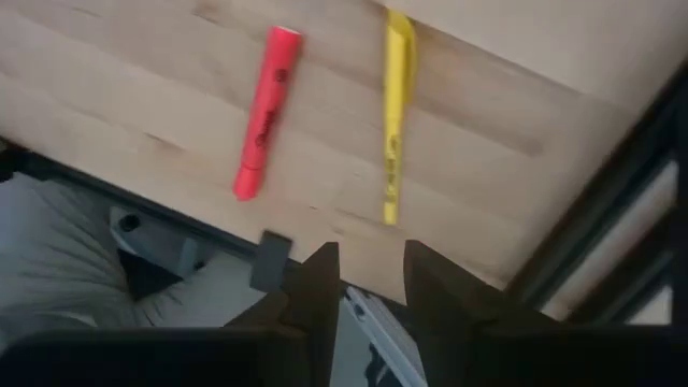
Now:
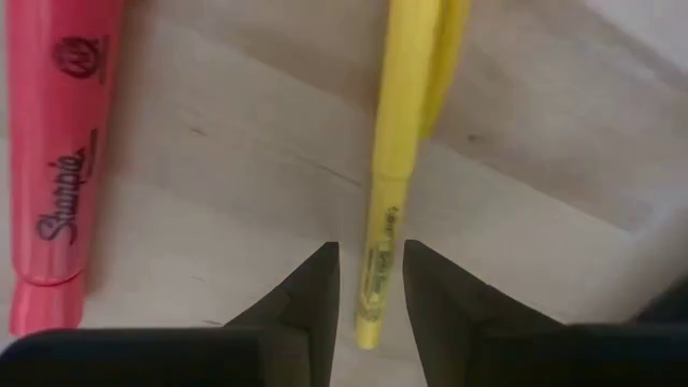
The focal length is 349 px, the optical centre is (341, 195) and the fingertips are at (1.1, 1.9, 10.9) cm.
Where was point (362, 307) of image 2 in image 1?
[385, 194]
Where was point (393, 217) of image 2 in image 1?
[395, 141]
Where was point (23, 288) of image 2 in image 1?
[242, 171]
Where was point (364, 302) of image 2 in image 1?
[385, 190]
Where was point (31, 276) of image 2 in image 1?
[248, 165]
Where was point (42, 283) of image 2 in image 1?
[251, 168]
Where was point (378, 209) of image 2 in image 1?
[387, 137]
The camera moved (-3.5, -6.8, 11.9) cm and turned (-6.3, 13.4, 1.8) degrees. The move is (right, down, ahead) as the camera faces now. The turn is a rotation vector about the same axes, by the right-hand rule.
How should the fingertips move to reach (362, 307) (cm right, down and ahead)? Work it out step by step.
In image 1: (385, 194)
Lens distortion: small
With the camera's turn undone = (385, 194) rotated by (6.3, -13.4, -1.8) degrees = (302, 155)
Parallax in y = 155 - 307 = -152 px
Pixels from centre = 155 - 195 = -40 px
Depth = (focal length * move down - pixels from centre * move ahead) / parallax = (349 * (-6.8) - (-40) * 11.9) / (-152) = (-2373.2 - (-476)) / (-152) = -1897.2 / (-152) = 12.5 cm
Right of the camera = (x - centre x) * depth / focal length = (362 - 341) * 12.5 / 349 = 0.8 cm
Down from the camera = (y - centre y) * depth / focal length = (307 - 195) * 12.5 / 349 = 4.0 cm
Offset = (right, down, depth) - fingertips = (0.8, 4.0, 12.5) - (1.1, 1.9, 10.9) = (-0.3, 2.1, 1.6) cm
Would closing now pinch that exact spot? no
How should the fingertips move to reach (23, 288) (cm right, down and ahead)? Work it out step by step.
In image 1: (242, 171)
Lens distortion: small
With the camera's turn undone = (242, 171) rotated by (6.3, -13.4, -1.8) degrees = (142, 132)
Parallax in y = 132 - 288 = -156 px
Pixels from centre = 132 - 195 = -63 px
Depth = (focal length * move down - pixels from centre * move ahead) / parallax = (349 * (-6.8) - (-63) * 11.9) / (-156) = (-2373.2 - (-749.7)) / (-156) = -1623.5 / (-156) = 10.4 cm
Right of the camera = (x - centre x) * depth / focal length = (23 - 341) * 10.4 / 349 = -9.5 cm
Down from the camera = (y - centre y) * depth / focal length = (288 - 195) * 10.4 / 349 = 2.8 cm
Offset = (right, down, depth) - fingertips = (-9.5, 2.8, 10.4) - (1.1, 1.9, 10.9) = (-10.6, 0.9, -0.5) cm
Would closing now pinch that exact spot? no
